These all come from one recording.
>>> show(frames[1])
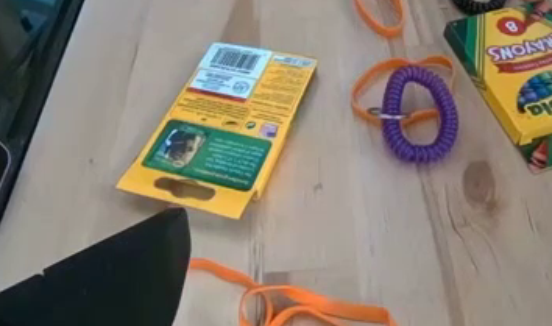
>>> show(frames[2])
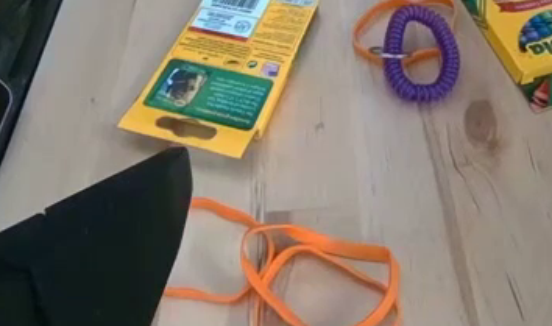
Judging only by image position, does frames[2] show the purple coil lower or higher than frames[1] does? Higher
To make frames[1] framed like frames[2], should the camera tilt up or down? Down
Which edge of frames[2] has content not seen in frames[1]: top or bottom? Bottom
